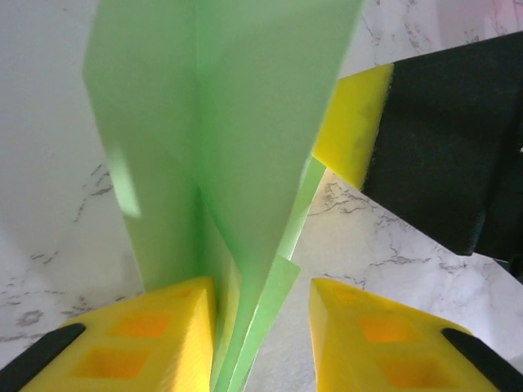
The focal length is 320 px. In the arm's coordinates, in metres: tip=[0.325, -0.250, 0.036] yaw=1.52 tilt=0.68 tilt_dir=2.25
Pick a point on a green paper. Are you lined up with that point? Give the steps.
Green paper: pixel (209, 102)
Where the gripper would land if lowered vertically: (229, 270)
Error right in the image ≈ -0.009 m
Error up in the image ≈ 0.059 m
Image right, in the arm's axes = (cos(yaw), sin(yaw)) = (cos(1.52), sin(1.52)) = (0.051, 0.999)
Image up, in the arm's axes = (-sin(yaw), cos(yaw)) = (-0.999, 0.051)
Move = error right · image right + error up · image up = -0.009 · (0.051, 0.999) + 0.059 · (-0.999, 0.051) = (-0.059, -0.006) m
Target = tip + move = (0.325, -0.250) + (-0.059, -0.006) = (0.266, -0.256) m
Length of the move = √((-0.059)² + (-0.006)²) = 0.059 m
Lined up (within 0.02 m)? 0.059 ≥ 0.02, so no
